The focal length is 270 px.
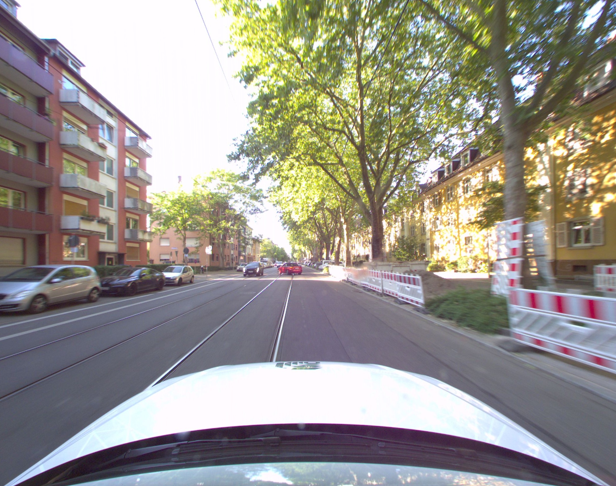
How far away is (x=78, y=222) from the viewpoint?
1704cm

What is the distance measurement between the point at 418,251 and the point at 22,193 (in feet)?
136

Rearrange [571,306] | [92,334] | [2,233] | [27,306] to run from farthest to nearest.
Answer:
[2,233], [27,306], [92,334], [571,306]

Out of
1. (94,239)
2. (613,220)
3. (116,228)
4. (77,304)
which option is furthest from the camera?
(116,228)

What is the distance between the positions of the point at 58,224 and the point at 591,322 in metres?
23.9

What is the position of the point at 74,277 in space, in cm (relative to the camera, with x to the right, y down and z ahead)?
(-911, 132, 1003)

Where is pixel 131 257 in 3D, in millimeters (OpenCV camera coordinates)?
(-16653, 1400, 24675)

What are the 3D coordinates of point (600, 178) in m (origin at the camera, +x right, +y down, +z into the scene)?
(16.45, -3.52, 16.53)

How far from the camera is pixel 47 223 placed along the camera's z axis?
605 inches

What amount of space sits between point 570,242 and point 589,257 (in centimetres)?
146

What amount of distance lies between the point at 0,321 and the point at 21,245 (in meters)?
11.3

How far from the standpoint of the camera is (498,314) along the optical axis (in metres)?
6.03

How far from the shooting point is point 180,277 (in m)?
19.4

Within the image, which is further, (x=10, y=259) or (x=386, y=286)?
(x=10, y=259)

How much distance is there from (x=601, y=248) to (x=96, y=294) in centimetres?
2630

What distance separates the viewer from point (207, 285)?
1810cm

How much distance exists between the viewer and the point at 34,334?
5.52 m

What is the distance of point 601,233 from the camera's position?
1626 cm

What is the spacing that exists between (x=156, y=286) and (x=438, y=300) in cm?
1541

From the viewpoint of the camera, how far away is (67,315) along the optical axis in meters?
7.87

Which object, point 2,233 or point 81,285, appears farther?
point 2,233

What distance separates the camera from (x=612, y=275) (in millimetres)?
10216

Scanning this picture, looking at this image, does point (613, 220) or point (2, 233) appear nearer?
point (2, 233)
